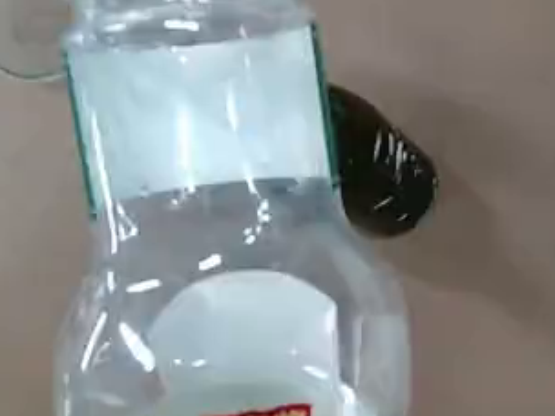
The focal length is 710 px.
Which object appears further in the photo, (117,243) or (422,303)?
(422,303)

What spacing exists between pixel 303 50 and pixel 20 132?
0.86 meters

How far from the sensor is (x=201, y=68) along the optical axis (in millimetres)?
107

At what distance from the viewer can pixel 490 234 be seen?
1.836 ft

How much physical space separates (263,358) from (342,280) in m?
0.02

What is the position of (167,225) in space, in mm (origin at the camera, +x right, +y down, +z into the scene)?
(-16, 3, 107)

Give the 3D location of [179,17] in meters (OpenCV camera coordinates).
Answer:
(-0.014, -0.028, 0.107)

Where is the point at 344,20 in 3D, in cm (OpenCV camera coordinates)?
(6.5, -17.8, 68.9)

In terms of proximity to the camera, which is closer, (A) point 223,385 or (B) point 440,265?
(A) point 223,385

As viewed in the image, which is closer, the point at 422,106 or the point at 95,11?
the point at 95,11

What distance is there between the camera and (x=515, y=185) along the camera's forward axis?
55.9 centimetres

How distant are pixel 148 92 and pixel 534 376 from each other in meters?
0.48

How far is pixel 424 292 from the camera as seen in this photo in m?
0.58

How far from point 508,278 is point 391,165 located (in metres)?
0.13

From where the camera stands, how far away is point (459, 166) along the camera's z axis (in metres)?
0.59

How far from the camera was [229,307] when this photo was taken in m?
0.10

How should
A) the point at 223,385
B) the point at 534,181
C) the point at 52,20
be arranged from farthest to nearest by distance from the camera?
the point at 52,20, the point at 534,181, the point at 223,385

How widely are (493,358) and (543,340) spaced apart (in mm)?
40

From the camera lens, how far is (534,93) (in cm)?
56.9

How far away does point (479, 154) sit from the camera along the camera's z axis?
58.2cm

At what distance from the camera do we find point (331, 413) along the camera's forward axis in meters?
0.10

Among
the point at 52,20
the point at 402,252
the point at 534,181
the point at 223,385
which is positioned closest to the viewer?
the point at 223,385
